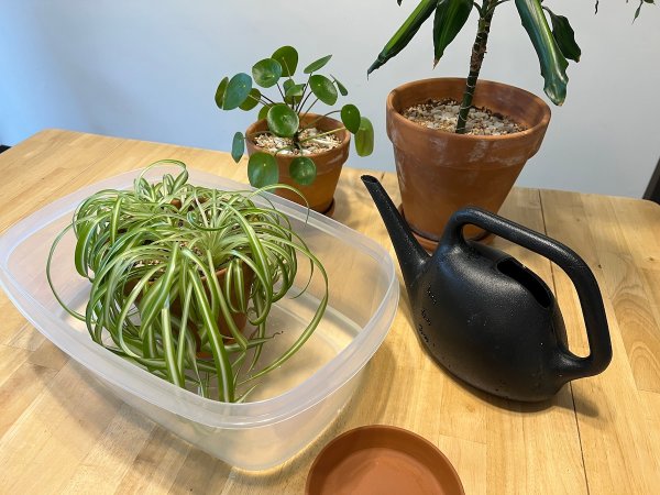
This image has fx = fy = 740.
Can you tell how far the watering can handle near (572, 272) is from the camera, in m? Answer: Looks like 0.73 meters.
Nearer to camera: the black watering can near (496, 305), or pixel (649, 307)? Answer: The black watering can near (496, 305) is the nearer one.
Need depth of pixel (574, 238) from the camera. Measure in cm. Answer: Around 111 centimeters.
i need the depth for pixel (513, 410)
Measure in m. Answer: I'd estimate 0.84 meters.
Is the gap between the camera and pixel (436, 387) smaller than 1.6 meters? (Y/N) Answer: Y
